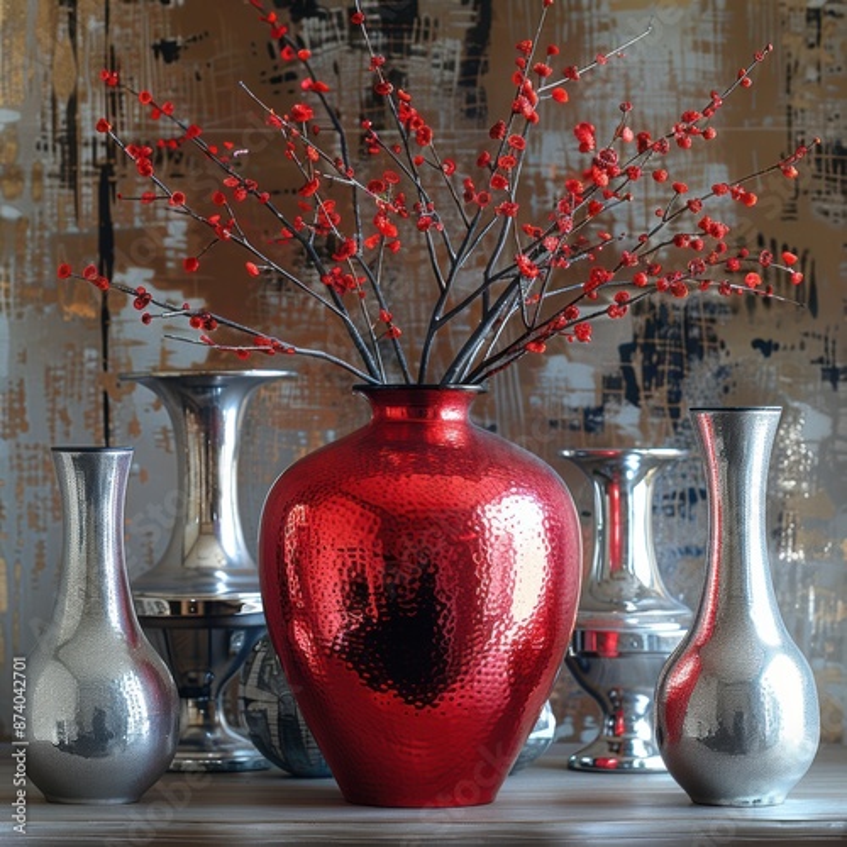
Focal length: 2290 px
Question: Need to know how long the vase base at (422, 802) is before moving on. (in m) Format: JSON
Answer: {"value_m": 0.13}

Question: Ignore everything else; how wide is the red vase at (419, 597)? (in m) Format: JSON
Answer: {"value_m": 0.26}

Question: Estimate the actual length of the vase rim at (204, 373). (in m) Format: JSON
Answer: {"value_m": 0.17}

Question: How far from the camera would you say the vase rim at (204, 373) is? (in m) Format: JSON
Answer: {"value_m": 2.12}

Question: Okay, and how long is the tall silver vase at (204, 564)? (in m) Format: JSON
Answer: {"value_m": 0.37}

